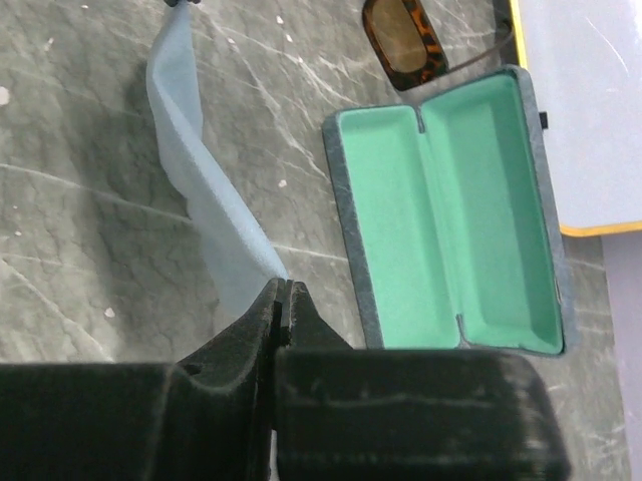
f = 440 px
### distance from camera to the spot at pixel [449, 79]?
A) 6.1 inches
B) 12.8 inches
B

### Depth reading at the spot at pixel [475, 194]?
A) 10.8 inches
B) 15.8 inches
A

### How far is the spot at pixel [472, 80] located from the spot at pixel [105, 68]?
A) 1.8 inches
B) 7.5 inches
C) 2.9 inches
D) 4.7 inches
B

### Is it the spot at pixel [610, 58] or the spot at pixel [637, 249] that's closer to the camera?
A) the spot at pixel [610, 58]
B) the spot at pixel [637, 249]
A

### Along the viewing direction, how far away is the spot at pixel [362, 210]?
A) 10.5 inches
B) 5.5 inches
A

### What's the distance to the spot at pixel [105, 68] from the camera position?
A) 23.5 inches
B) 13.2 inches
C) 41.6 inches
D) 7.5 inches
D

